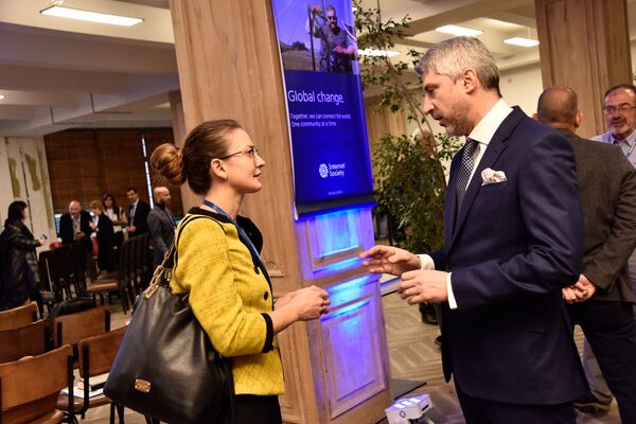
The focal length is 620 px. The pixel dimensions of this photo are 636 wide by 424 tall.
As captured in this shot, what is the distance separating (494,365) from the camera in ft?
5.44

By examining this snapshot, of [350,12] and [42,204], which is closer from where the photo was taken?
[350,12]

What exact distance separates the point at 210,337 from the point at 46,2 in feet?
20.7

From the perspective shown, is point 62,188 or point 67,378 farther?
point 62,188

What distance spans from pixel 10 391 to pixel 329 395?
5.50ft

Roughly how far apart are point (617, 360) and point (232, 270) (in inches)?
71.3

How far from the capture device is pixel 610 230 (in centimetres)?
266

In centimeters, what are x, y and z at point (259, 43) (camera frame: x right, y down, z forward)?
(-32, -93, 339)

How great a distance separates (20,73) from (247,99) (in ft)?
26.6

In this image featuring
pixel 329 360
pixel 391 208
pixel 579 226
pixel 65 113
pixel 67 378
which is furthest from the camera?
pixel 65 113

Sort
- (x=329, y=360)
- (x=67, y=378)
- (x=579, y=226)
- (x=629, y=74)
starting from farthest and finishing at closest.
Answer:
(x=629, y=74)
(x=329, y=360)
(x=67, y=378)
(x=579, y=226)

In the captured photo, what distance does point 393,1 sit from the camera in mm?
8086

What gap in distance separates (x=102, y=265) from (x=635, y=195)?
9287mm

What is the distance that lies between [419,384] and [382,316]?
2.69ft

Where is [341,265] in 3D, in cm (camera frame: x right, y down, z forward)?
(14, 32, 373)

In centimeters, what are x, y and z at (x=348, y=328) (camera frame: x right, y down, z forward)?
(18, 71, 377)

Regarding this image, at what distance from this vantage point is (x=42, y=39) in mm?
8453

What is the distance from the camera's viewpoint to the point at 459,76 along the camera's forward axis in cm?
166

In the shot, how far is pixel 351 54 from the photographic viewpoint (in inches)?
153

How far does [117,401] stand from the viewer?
1690 millimetres

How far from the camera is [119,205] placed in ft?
53.4

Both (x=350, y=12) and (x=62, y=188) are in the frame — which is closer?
(x=350, y=12)

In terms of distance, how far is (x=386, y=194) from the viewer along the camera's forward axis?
16.4 feet
